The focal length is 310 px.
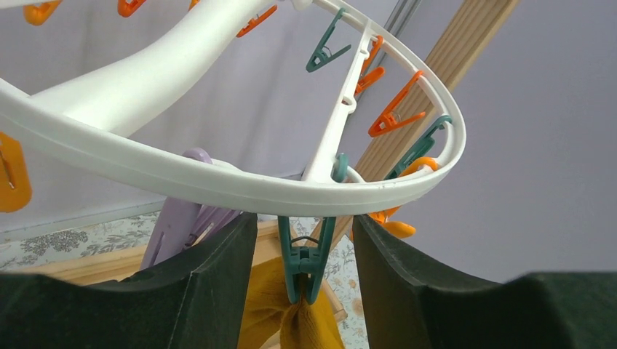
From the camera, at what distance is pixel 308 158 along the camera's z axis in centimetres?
91.4

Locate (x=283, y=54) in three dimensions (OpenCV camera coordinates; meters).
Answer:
(-0.050, -0.230, 0.579)

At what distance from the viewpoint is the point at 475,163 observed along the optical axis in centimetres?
62.8

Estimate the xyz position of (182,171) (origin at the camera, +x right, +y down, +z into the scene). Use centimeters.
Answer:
(-3.8, -0.2, 9.2)

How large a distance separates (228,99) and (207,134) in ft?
0.268

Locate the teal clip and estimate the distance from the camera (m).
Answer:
(305,262), 0.147 m

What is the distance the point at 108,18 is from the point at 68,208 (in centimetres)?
32.9

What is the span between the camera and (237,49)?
515 millimetres

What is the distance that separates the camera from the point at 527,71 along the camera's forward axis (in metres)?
0.547

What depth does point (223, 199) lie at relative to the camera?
0.324ft

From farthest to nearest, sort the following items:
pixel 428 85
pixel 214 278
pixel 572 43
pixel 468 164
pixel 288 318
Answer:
pixel 468 164
pixel 572 43
pixel 428 85
pixel 288 318
pixel 214 278

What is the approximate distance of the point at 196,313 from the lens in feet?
0.236

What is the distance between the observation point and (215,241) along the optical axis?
0.102 meters

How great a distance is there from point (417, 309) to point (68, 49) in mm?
471

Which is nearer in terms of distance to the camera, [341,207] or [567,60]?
[341,207]

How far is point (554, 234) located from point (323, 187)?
627mm

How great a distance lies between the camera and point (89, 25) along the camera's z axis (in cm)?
36.6

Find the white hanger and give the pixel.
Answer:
(218, 185)
